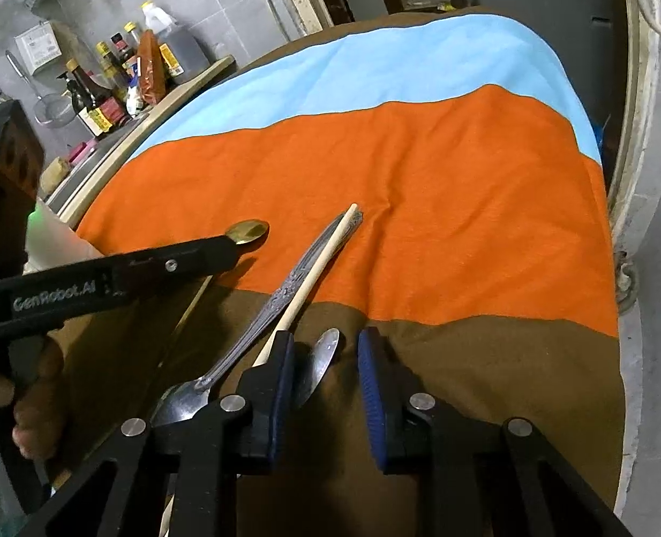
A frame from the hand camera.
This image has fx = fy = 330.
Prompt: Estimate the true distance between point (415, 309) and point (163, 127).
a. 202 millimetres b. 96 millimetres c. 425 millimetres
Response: c

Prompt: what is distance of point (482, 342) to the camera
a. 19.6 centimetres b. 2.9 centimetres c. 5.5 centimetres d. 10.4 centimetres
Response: d

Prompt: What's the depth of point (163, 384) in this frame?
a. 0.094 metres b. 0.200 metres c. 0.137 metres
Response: c

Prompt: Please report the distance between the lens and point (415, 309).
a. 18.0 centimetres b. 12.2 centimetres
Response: b

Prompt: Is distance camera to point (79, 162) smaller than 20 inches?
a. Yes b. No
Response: b

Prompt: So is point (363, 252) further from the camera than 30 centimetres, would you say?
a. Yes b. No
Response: b

